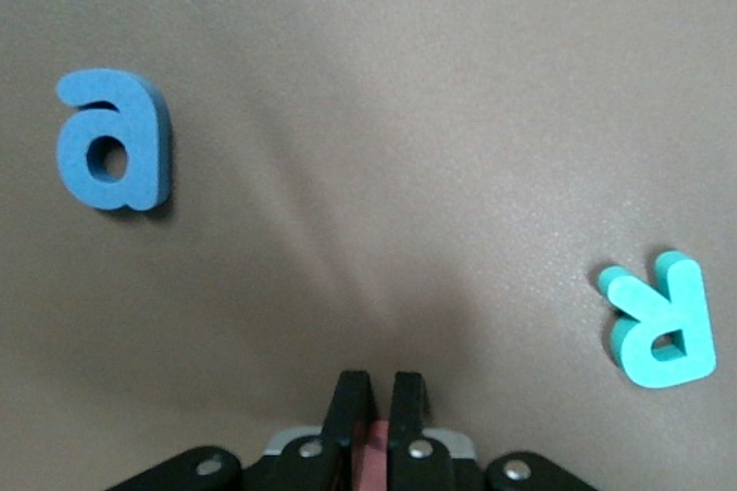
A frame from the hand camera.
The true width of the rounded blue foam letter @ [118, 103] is 1 inch.
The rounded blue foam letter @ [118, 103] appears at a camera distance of 5 inches.
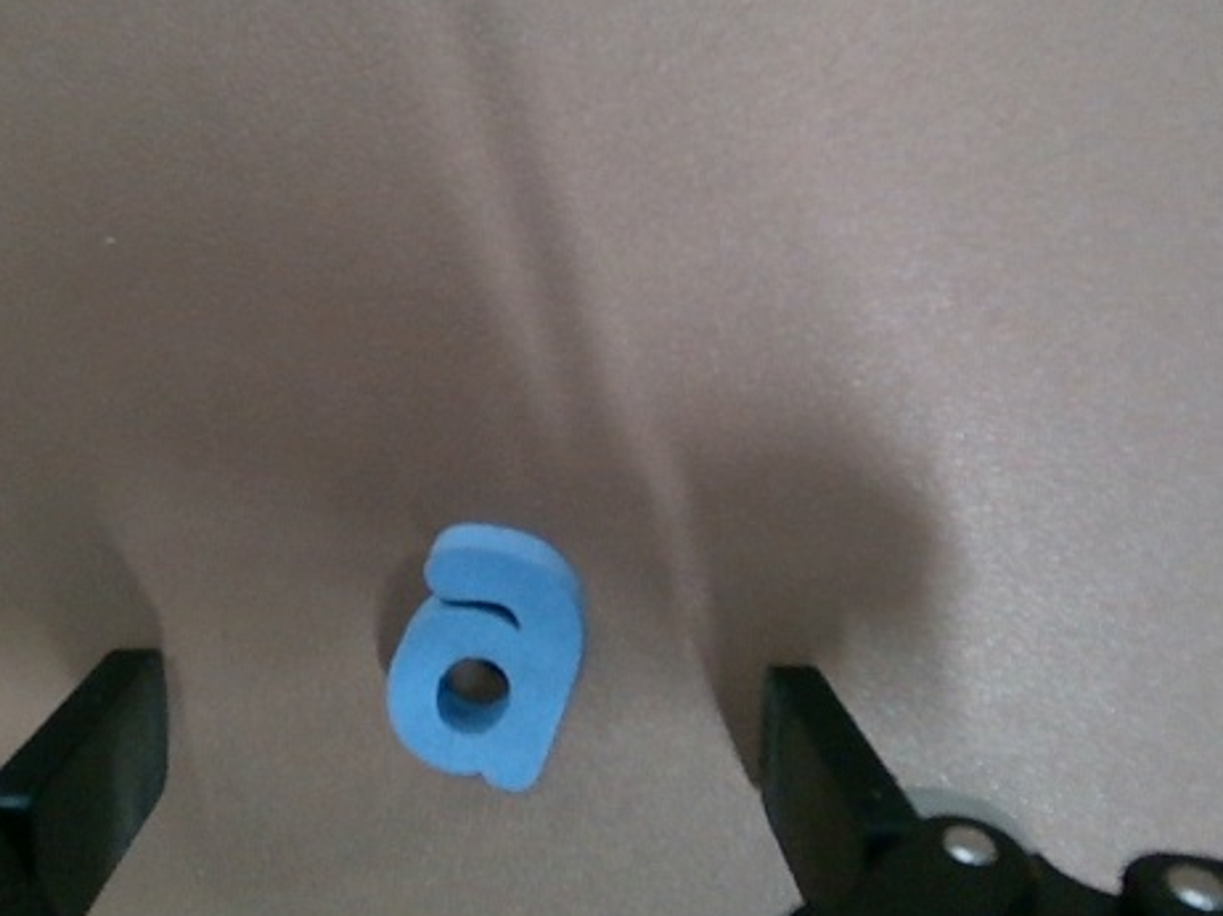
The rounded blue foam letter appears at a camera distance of 5 inches.
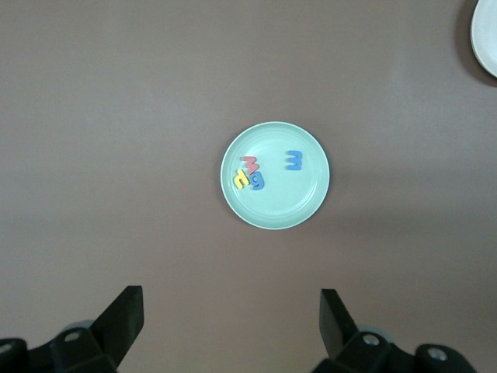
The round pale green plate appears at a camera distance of 23 inches.
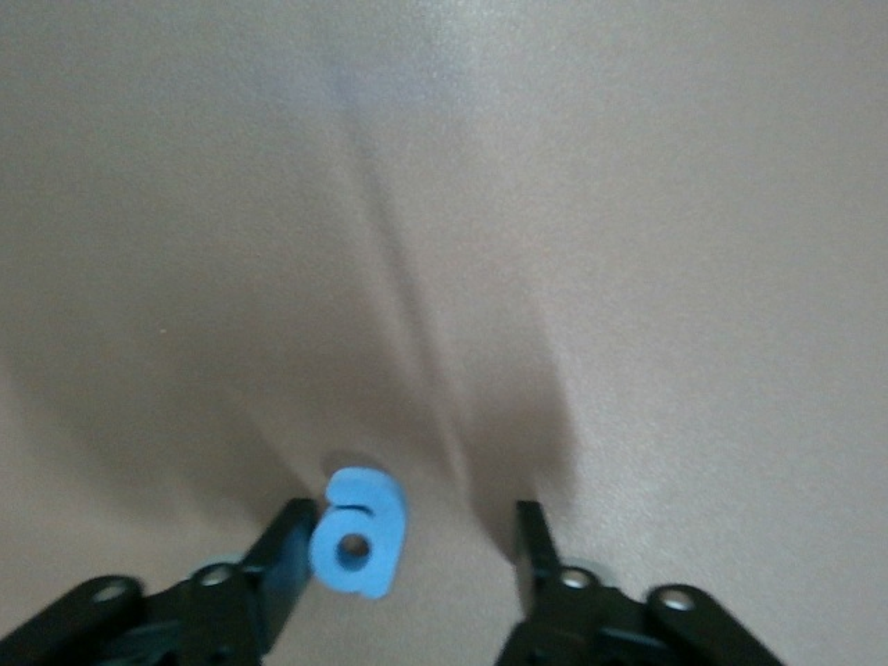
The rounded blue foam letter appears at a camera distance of 6 inches.
